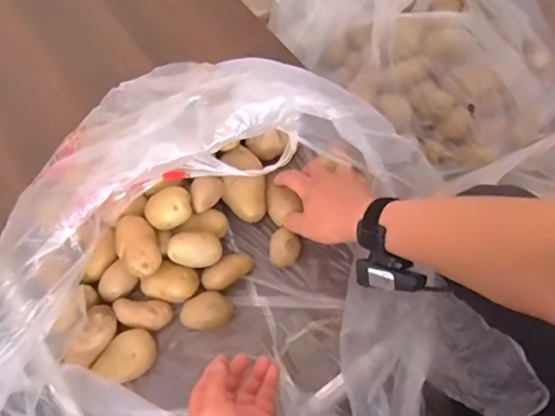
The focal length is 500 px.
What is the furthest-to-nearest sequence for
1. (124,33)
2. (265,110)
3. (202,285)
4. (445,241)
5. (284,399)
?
1. (124,33)
2. (202,285)
3. (284,399)
4. (265,110)
5. (445,241)

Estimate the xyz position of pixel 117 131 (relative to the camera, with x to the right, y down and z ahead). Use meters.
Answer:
(-0.190, -0.091, 0.596)

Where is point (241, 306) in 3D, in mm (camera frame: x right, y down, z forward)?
(-46, 127, 644)

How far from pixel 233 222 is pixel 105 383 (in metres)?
0.253

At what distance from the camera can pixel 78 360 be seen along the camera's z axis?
0.593m

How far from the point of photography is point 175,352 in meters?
0.620

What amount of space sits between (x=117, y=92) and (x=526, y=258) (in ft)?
1.883

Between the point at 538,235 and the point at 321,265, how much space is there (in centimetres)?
32.9

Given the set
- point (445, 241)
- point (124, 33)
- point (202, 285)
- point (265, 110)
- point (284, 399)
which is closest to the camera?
point (445, 241)

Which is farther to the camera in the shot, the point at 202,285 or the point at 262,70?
the point at 202,285

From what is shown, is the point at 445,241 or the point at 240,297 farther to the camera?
the point at 240,297

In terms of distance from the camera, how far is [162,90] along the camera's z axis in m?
0.707

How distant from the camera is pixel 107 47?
2.842 feet

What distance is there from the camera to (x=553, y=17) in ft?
4.037

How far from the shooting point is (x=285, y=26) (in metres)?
0.885

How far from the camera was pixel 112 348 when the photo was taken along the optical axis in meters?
0.591

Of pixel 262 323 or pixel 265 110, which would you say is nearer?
pixel 265 110

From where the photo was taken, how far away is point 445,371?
508mm

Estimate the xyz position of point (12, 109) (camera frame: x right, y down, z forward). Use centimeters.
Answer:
(-44.3, -16.5, 83.6)

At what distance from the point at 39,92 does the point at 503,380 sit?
31.99 inches

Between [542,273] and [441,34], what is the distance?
0.582m

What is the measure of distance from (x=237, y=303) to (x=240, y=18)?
0.495m

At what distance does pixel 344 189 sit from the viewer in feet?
1.951
